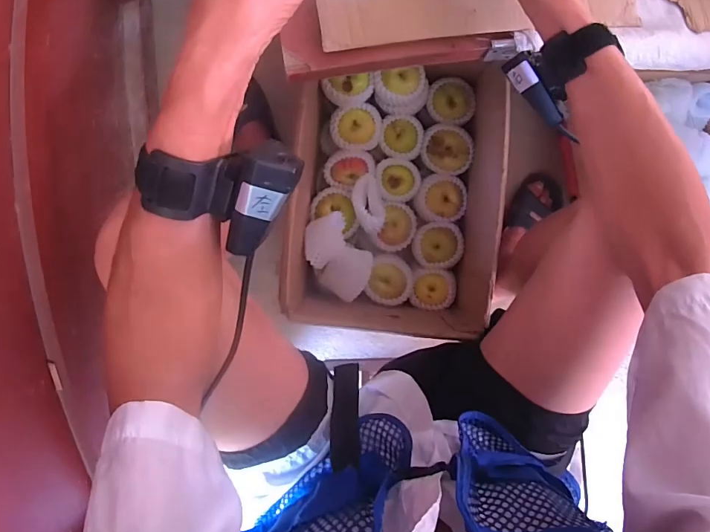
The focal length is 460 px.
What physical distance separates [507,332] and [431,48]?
289 mm

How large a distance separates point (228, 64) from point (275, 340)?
0.304 metres

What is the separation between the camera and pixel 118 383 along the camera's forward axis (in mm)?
275

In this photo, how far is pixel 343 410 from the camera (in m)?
0.476

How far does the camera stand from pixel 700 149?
55.3 cm

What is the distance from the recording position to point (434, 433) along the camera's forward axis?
436 millimetres

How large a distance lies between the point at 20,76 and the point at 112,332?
0.370m

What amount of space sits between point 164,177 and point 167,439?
0.172 metres

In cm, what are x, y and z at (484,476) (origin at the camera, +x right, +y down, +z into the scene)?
(9.5, 15.8, 30.4)

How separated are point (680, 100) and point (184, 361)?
764mm

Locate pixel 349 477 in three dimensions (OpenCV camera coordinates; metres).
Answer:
(-0.004, 0.177, 0.351)

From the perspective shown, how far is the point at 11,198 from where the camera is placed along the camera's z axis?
40.7 centimetres

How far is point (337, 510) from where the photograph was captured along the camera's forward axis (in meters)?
0.303

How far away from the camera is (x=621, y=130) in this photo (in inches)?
10.35

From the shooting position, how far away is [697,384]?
7.57 inches

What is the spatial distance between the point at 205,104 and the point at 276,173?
54mm

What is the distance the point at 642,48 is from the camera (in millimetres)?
369

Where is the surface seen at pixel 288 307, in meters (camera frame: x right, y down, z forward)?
(-0.084, 0.053, 0.582)
